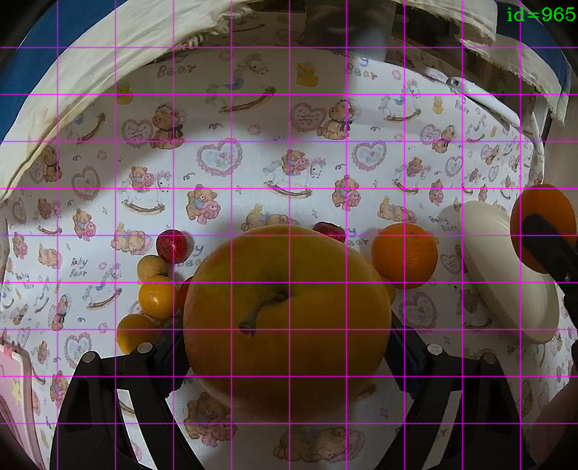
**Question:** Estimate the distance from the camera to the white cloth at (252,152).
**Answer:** Around 163 millimeters.

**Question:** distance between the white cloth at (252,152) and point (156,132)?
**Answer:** They're about 79 millimeters apart.

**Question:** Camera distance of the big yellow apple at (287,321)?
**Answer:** It's 64 millimeters away.

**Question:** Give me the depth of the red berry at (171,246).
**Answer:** About 147 millimeters.

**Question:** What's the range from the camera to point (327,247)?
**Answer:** Close to 84 millimeters.

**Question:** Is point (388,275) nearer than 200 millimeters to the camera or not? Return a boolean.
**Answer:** true

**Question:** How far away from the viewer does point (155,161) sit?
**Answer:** Point (155,161) sits about 146 millimeters away.

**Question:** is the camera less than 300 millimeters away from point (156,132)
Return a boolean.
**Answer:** true

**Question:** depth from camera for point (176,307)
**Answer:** Point (176,307) sits about 123 millimeters away.

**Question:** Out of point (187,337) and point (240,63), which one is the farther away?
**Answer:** Probably point (240,63).

